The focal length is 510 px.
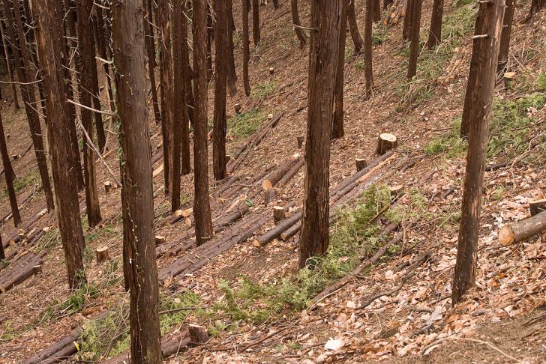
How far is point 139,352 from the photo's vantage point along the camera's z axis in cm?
606

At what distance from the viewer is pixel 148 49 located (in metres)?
17.3

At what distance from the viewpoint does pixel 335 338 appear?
602 centimetres

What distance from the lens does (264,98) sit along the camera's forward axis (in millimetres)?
18710

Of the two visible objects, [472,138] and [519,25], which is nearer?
[472,138]

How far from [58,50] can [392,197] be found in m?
8.02

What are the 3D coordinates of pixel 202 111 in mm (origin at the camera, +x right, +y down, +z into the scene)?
(-1456, -1453, 10521)

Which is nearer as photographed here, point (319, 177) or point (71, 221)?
point (319, 177)

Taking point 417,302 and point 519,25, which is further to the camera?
point 519,25

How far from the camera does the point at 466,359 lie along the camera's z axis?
14.6ft

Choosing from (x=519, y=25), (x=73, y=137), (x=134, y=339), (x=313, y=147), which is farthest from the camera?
(x=73, y=137)

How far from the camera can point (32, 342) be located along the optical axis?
9294 millimetres

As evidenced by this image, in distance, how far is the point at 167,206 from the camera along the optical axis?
13.9 m

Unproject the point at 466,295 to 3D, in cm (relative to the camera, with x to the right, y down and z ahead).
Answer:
(206, 121, 547)

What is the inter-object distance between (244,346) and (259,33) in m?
18.6

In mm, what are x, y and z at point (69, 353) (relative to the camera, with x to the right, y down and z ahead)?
(-3339, 2810, 8275)

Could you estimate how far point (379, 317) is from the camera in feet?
20.2

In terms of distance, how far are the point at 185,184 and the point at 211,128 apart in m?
4.59

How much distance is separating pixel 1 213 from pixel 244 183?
1257 centimetres

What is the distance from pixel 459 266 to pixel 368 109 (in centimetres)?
910

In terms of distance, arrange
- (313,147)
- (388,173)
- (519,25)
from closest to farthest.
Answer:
(313,147) < (388,173) < (519,25)

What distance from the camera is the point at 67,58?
15.1 m

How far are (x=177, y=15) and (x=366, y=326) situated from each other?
28.9 ft
